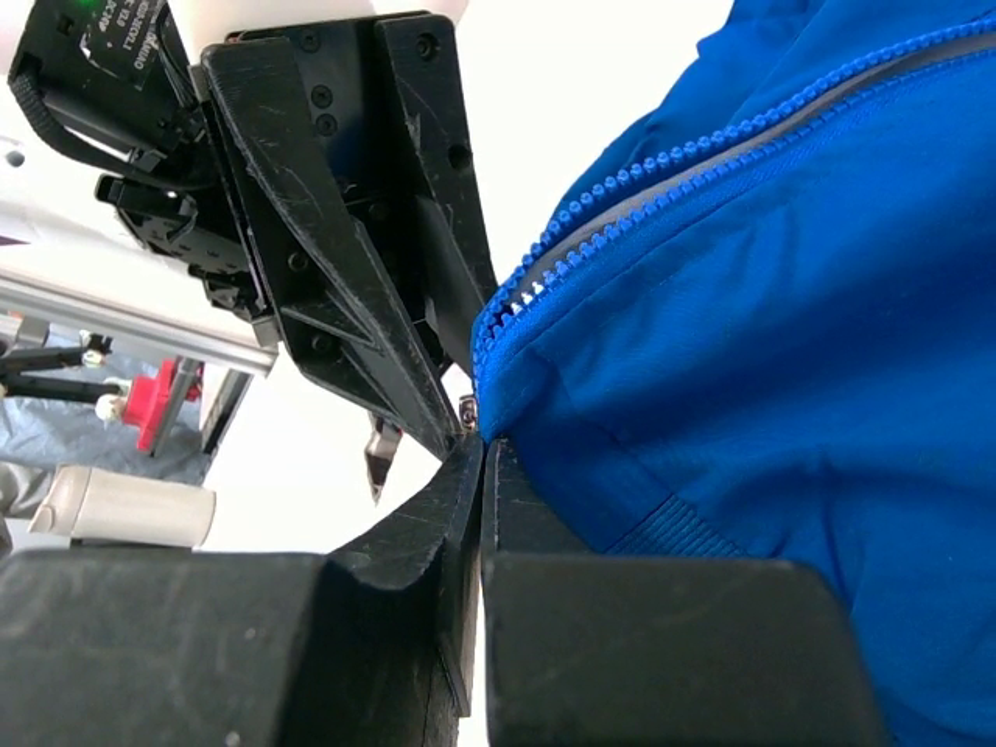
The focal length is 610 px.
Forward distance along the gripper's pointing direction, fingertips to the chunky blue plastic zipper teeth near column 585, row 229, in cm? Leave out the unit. 3.1
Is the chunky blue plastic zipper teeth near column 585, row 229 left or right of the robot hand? right
